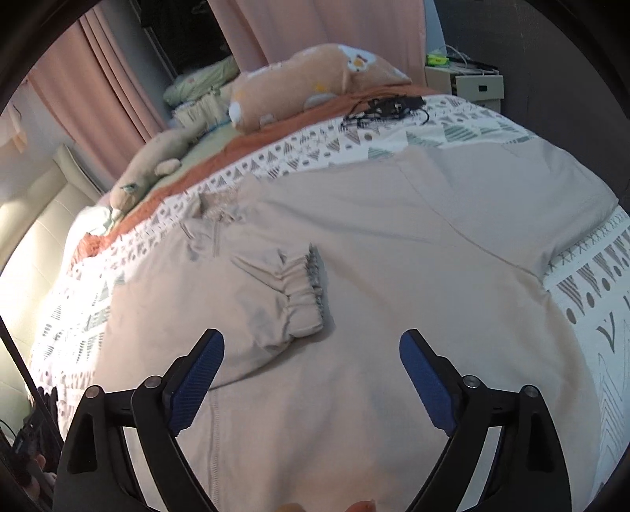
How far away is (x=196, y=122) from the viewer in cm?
100.1

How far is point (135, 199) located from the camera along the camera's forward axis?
81.1cm

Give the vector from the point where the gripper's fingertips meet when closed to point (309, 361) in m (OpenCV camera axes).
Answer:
(-0.005, 0.046, 0.069)

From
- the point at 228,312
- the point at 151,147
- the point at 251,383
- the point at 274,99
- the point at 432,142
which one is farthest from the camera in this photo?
the point at 151,147

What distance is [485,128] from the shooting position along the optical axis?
32.8cm

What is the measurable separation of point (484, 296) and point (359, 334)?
11.6cm

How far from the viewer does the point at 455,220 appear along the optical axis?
0.233 meters

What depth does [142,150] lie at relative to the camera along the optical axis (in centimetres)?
85.2

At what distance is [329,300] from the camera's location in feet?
0.753

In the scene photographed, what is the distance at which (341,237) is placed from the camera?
276mm

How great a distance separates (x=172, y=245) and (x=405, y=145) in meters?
0.461

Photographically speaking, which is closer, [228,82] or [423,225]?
[423,225]

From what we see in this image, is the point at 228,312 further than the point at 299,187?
No

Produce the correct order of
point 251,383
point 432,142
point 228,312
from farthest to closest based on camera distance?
point 432,142 → point 228,312 → point 251,383

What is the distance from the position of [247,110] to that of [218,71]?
828 millimetres

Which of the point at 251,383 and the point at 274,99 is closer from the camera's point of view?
the point at 251,383

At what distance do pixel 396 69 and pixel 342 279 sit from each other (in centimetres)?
85.4

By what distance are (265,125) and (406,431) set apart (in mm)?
816

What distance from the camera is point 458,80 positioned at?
765 mm

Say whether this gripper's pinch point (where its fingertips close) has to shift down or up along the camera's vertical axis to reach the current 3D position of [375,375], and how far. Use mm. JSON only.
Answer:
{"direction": "down", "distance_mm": 49}

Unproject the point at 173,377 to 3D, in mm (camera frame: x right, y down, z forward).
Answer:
(-51, 40, 71)

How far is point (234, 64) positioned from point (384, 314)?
1623 millimetres

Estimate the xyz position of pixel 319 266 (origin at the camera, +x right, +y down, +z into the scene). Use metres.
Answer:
(0.006, 0.001, 0.262)

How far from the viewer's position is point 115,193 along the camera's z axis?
0.768 meters

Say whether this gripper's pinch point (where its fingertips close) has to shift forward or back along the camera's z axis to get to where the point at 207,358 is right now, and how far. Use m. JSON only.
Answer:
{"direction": "back", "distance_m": 0.037}

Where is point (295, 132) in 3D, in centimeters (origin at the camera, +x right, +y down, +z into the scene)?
(-4.6, -33.0, 54.0)

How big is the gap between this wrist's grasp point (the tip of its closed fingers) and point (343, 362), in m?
0.075
